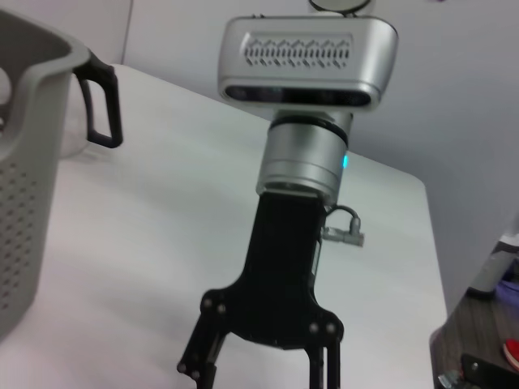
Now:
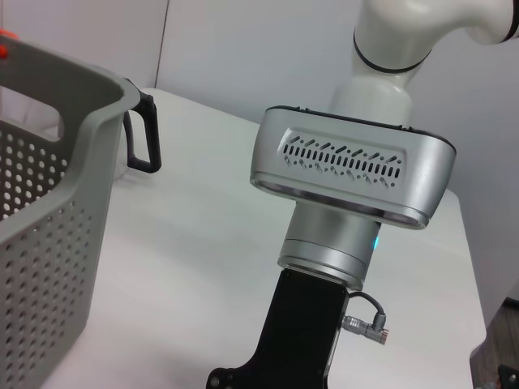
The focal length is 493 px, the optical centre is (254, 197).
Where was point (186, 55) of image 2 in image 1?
[155, 32]
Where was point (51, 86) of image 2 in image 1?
out of view
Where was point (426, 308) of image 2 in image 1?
[388, 289]
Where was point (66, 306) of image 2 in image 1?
[9, 277]
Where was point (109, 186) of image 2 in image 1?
[56, 151]
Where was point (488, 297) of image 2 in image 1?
[452, 283]
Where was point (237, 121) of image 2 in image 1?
[206, 102]
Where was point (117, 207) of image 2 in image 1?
[74, 182]
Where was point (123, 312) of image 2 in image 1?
[75, 288]
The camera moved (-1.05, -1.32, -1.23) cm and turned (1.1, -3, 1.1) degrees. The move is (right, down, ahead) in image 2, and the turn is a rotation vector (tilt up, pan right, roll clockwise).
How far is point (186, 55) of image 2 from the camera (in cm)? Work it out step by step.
Same point in image 1: (155, 32)
Lens distortion: small
Without the rotation = (155, 32) rotated by (-1.1, 3, -1.1) degrees = (179, 46)
Disparity in y = 46 - 55 = -9 px, too small to triangulate
Depth: about 91.1 cm
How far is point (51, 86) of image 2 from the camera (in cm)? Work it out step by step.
Same point in image 1: out of view, so can't triangulate
Depth: about 34.7 cm
